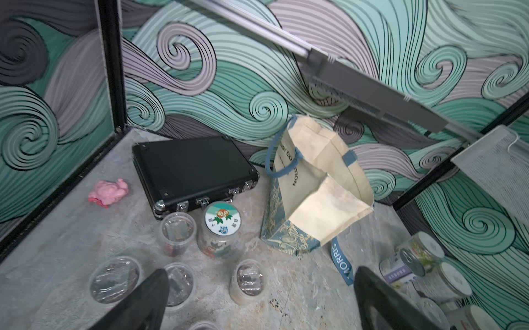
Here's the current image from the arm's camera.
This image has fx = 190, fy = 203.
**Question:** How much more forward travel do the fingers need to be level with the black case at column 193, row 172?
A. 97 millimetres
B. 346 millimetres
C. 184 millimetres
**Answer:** B

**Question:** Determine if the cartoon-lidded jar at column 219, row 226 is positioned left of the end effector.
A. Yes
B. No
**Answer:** A

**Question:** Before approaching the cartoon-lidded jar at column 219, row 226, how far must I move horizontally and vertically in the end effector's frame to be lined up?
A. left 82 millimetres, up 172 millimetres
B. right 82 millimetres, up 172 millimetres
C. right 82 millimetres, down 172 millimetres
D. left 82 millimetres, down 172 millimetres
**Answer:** D

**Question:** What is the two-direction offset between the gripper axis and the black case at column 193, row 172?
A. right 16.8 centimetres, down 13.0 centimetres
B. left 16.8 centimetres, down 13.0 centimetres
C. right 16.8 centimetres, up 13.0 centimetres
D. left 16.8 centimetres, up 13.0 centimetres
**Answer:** B

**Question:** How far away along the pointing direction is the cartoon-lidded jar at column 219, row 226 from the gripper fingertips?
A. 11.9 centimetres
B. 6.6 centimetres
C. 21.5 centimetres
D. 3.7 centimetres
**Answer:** C

